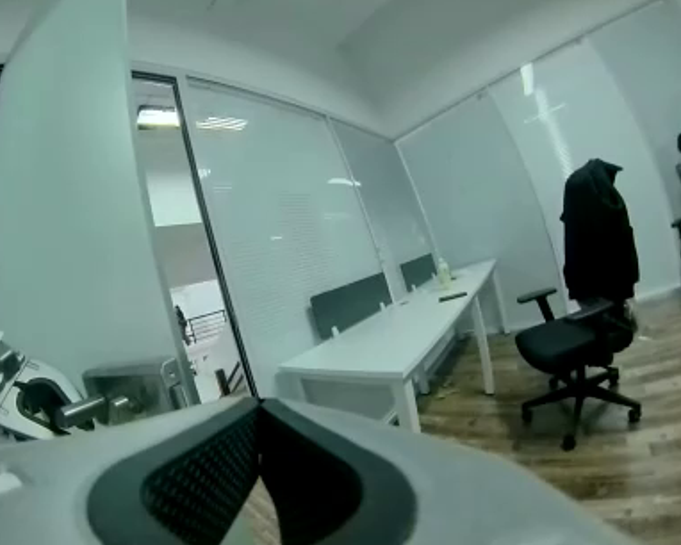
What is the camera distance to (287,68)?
1767mm

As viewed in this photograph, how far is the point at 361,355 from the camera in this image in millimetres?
1014

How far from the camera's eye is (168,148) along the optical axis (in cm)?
261.4

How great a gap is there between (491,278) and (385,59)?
8.385 feet

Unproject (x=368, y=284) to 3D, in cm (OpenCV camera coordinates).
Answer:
(17.6, 7.3, 174.0)

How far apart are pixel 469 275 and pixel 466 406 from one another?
98.6 centimetres

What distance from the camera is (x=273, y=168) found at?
4.564 feet

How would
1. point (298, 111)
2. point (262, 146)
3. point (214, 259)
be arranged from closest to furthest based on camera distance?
point (214, 259)
point (262, 146)
point (298, 111)

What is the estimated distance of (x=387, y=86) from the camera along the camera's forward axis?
8.785 ft

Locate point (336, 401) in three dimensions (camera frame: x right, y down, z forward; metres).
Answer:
(-0.002, 0.649, 1.302)

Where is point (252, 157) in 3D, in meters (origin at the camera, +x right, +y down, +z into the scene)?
(-0.445, -0.615, 1.288)

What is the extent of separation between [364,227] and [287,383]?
1216mm

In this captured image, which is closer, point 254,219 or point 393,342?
point 393,342

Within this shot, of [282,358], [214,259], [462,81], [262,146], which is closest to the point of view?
[214,259]

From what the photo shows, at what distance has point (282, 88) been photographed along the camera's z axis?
1642 mm

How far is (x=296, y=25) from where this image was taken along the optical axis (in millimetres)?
2085

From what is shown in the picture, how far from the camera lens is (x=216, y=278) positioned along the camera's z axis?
40.45 inches

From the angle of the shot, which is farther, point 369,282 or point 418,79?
point 418,79

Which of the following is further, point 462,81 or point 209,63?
point 462,81

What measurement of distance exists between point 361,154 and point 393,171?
53.4 centimetres

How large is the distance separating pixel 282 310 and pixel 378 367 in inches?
22.35

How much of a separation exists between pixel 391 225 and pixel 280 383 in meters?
1.584

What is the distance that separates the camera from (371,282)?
1774 millimetres
